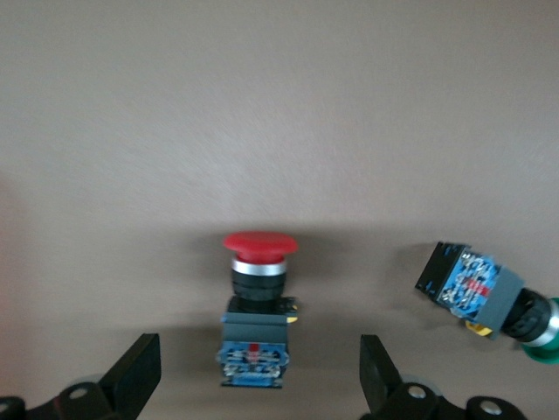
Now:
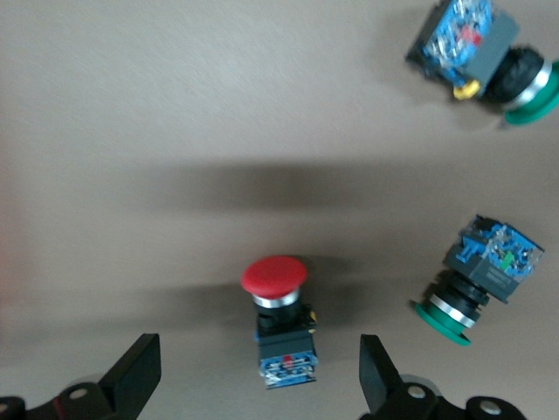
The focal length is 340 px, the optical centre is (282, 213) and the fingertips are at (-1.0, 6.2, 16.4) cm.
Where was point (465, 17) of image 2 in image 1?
[471, 270]
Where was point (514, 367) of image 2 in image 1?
out of view
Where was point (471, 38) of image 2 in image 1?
[478, 289]
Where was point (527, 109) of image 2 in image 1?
[547, 349]
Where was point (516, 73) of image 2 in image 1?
[527, 323]
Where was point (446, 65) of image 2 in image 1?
[456, 312]
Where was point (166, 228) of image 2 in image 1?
out of view
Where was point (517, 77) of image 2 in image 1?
[529, 325]
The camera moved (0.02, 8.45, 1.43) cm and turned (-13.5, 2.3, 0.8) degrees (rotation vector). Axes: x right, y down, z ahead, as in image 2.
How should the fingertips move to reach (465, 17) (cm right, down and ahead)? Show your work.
Same point in image 1: (471, 270)
Lens distortion: small
Corrected for the turn = (471, 270) rotated by (13.5, -2.3, -0.8) degrees = (452, 187)
Parallax in y = 187 - 17 = 170 px
Pixels from centre = 187 - 213 = -26 px
Depth = (focal length * move down - pixels from centre * move ahead) / parallax = (340 * 8.45 - (-26) * 1.43) / 170 = (2873 - (-37.18)) / 170 = 2910.18 / 170 = 17.1 cm
Right of the camera: about 9.4 cm
Down from the camera: about -10.0 cm
Offset = (right, down, depth) - fingertips = (9.4, -10.0, 17.1) - (-1.0, 6.2, 16.4) = (10.4, -16.2, 0.7) cm
Would closing now pinch that exact spot? no
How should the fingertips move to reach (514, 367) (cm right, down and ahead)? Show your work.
Same point in image 1: out of view, so can't triangulate
Estimated depth: about 25.6 cm
Right of the camera: about 17.7 cm
Down from the camera: about 11.7 cm
Offset = (right, down, depth) - fingertips = (17.7, 11.7, 25.6) - (-1.0, 6.2, 16.4) = (18.7, 5.5, 9.2) cm
Would closing now pinch that exact spot? no
